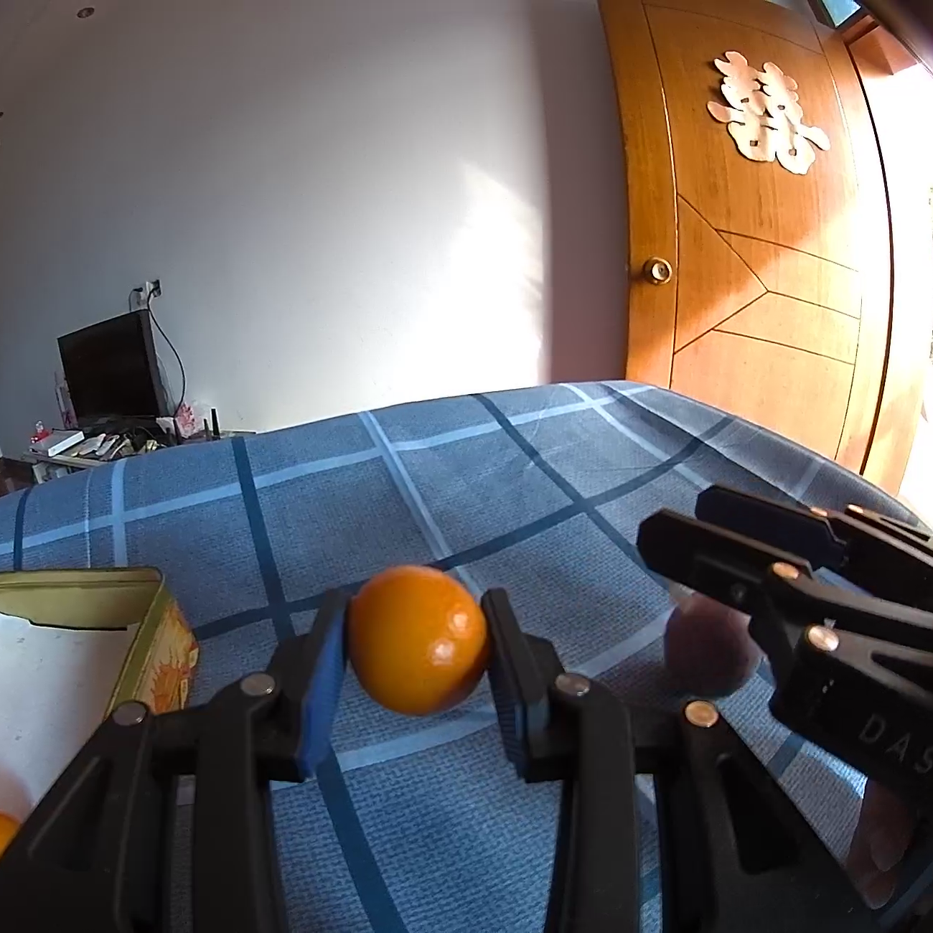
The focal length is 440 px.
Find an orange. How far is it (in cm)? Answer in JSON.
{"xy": [418, 629], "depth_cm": 9.4}
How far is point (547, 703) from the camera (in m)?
0.073
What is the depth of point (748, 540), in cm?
8.7
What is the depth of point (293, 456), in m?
0.313
